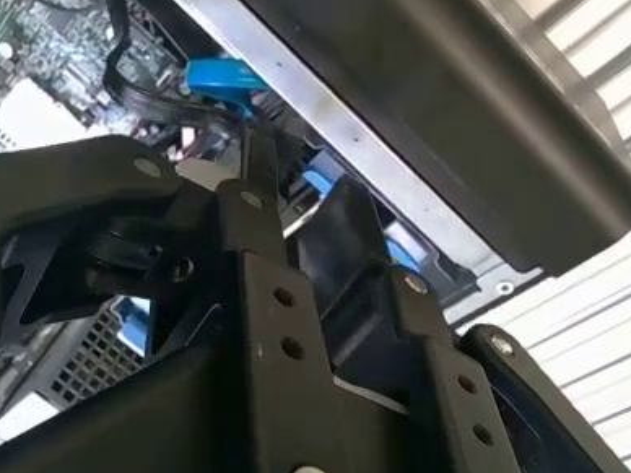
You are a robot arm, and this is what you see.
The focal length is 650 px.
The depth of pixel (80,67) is 0.338m.
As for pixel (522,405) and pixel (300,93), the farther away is pixel (300,93).
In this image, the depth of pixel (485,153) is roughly 0.167m.
